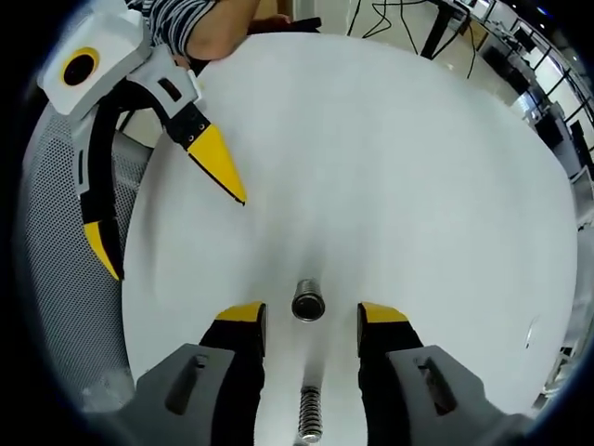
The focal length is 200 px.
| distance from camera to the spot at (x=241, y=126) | 171 mm |
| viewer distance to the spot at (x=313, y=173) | 157 mm |
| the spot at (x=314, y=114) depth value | 172 mm |
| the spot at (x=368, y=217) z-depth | 147 mm |
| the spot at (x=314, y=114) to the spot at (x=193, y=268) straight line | 177 mm |
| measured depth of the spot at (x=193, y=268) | 140 mm |
